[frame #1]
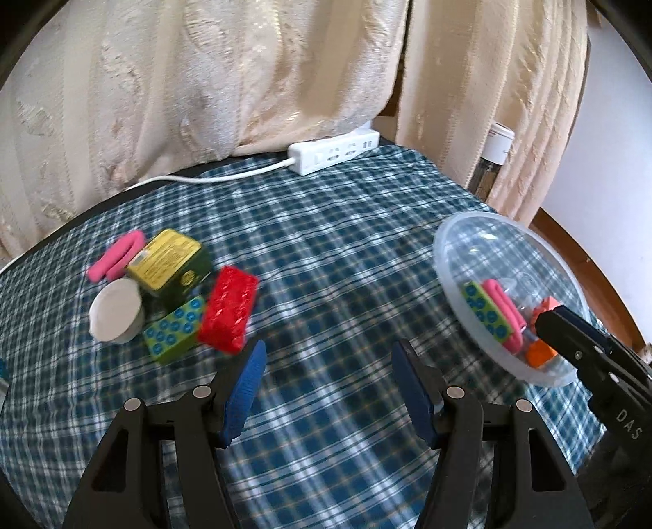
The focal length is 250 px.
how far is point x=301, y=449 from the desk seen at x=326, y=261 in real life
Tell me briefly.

16.5 centimetres

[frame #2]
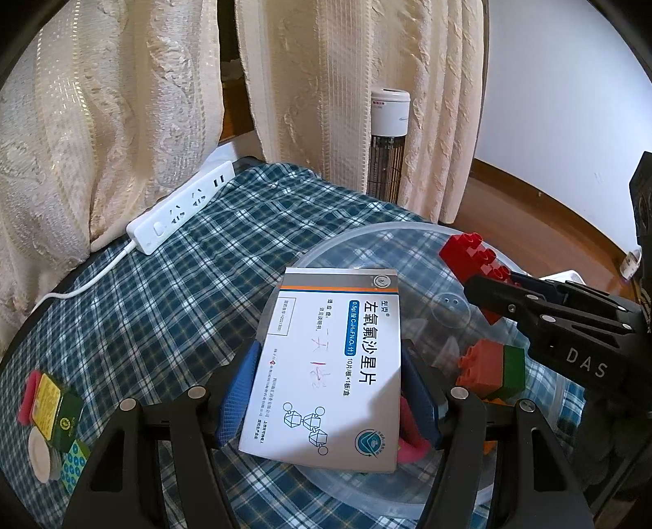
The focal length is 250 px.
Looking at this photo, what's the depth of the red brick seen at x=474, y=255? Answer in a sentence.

I'd estimate 14.3 centimetres.

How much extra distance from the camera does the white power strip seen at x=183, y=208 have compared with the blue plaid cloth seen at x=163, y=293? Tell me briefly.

By about 7.6 centimetres.

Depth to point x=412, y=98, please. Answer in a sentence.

It's roughly 57.3 centimetres from the lens.

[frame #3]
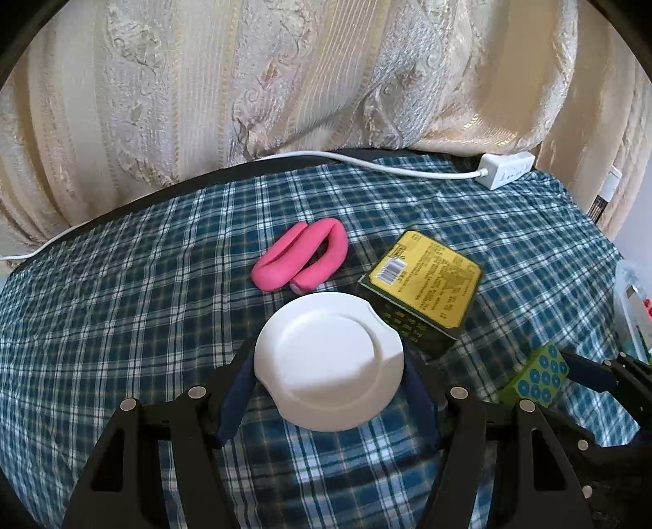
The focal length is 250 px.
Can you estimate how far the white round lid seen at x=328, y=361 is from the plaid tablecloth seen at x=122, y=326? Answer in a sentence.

I get 17.4 centimetres.

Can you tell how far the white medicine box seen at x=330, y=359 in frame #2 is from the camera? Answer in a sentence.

The depth is 10.0 centimetres.

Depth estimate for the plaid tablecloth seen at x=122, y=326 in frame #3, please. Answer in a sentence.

The depth is 15.0 centimetres.

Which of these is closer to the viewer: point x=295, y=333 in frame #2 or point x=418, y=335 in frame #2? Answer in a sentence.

Point x=295, y=333 in frame #2 is nearer.

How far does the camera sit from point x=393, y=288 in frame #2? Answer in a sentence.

The depth is 12.2 centimetres.

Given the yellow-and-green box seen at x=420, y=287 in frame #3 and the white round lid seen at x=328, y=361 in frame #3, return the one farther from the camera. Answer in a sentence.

That's the yellow-and-green box.

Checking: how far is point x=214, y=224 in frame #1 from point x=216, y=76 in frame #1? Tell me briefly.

About 19.3 centimetres apart.

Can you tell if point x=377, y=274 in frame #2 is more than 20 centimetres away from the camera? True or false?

false

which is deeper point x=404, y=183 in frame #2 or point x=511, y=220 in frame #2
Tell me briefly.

Point x=511, y=220 in frame #2, by depth.

